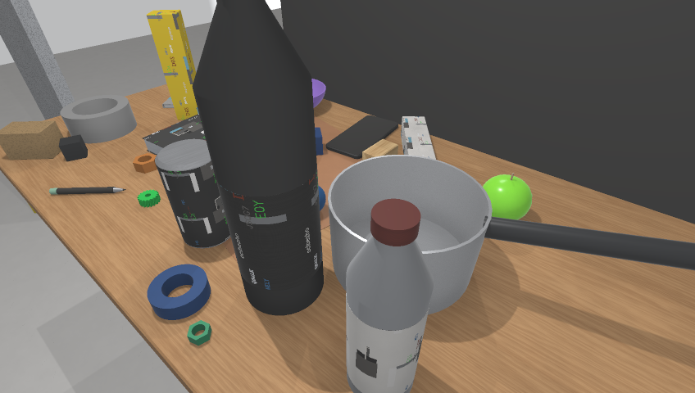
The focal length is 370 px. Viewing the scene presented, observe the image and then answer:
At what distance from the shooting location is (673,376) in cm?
33.5

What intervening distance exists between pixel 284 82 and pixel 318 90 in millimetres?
580

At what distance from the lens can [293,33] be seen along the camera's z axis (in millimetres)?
1125

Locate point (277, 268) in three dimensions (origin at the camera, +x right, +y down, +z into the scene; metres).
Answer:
(-0.065, 0.066, 0.343)

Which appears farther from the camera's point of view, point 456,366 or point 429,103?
point 429,103

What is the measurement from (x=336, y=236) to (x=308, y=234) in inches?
1.75

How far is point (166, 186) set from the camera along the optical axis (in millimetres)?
409

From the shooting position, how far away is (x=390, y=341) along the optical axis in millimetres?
255

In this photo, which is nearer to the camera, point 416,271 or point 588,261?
point 416,271

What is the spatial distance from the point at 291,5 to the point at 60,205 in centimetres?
82.4

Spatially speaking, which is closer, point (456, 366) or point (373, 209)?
point (373, 209)

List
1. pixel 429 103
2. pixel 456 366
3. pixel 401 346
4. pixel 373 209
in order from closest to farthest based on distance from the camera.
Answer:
1. pixel 373 209
2. pixel 401 346
3. pixel 456 366
4. pixel 429 103

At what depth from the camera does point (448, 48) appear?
840 mm

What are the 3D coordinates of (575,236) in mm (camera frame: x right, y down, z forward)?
(201, 35, 327)

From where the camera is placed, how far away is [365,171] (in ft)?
1.505

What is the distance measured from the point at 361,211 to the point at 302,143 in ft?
0.718

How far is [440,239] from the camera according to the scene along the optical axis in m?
0.471

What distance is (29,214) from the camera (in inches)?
70.68

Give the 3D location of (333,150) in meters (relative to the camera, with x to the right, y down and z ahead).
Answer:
(-0.024, -0.081, 0.650)

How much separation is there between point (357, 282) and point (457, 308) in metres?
0.196

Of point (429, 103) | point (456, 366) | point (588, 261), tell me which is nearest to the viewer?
point (456, 366)

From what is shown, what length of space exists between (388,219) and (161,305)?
27.8 cm

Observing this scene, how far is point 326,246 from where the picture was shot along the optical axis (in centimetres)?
46.7
